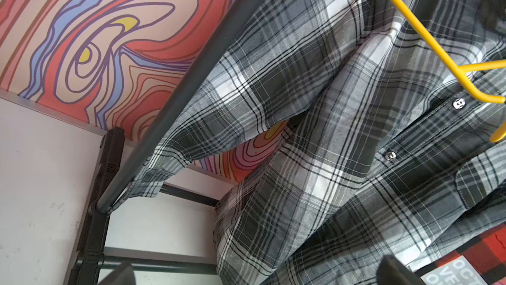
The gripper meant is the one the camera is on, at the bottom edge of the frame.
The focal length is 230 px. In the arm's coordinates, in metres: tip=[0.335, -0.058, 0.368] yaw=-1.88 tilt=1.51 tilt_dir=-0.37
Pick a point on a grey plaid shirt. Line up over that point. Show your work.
Grey plaid shirt: pixel (326, 155)
Going straight down, the gripper lands: below the picture
Gap right in the picture ≈ 0.130 m
Gap up in the picture ≈ 0.195 m
Picture right, in the arm's axes = (cos(yaw), sin(yaw)) = (cos(-1.88), sin(-1.88)) = (-0.304, -0.953)
Picture up, in the arm's axes = (-sin(yaw), cos(yaw)) = (0.953, -0.304)
Move = gap right * picture right + gap up * picture up = 0.130 * (-0.304, -0.953) + 0.195 * (0.953, -0.304) = (0.146, -0.183) m
Goal = tip + move = (0.335, -0.058) + (0.146, -0.183) = (0.481, -0.241) m
Length of the move = sqrt(0.146^2 + (-0.183)^2) = 0.234 m
Lined up to begin with (within 0.02 m)? 0.234 >= 0.02, so no
